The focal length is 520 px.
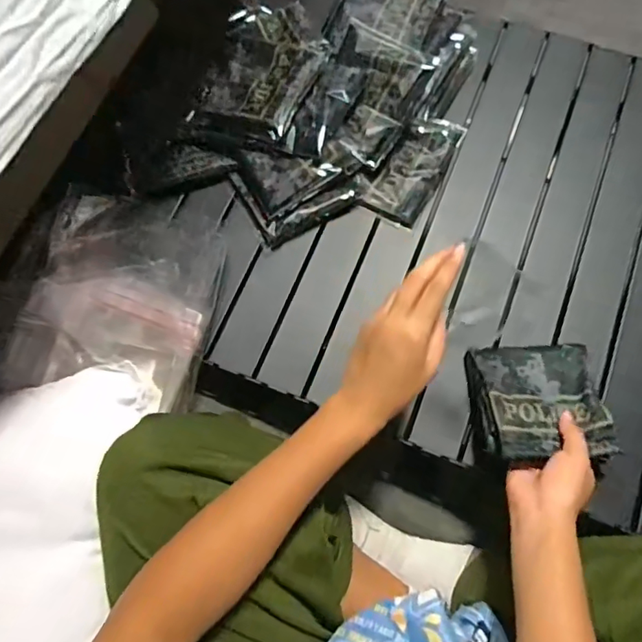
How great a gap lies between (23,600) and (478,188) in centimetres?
63.2

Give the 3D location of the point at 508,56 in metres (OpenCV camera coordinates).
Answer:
(0.254, -0.358, 0.698)

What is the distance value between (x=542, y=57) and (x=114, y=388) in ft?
2.242

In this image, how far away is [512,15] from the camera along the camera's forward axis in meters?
1.199

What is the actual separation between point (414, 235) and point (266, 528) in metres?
0.376

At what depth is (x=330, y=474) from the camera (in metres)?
0.404

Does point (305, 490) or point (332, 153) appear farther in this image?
point (332, 153)

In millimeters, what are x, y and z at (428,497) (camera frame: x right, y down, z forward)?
(127, 209, 610)

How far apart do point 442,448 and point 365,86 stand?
42.5 centimetres

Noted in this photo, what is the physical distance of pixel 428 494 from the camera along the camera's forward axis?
60.9 cm

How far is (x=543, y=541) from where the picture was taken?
0.420 meters

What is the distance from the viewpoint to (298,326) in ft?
1.898

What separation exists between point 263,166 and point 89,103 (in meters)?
0.236

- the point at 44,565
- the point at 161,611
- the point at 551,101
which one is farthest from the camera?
the point at 551,101

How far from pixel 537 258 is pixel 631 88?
0.948ft

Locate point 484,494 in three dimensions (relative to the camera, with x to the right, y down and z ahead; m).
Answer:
(0.185, 0.196, 0.585)

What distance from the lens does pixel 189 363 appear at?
55.8 cm

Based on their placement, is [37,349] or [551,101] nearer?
[37,349]

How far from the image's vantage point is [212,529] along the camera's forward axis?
0.371m

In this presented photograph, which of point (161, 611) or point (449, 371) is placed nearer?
point (161, 611)

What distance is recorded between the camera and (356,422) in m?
0.403

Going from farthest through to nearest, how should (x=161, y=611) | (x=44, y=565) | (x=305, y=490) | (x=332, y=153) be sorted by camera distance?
(x=332, y=153)
(x=44, y=565)
(x=305, y=490)
(x=161, y=611)

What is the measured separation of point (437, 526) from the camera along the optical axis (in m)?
0.584
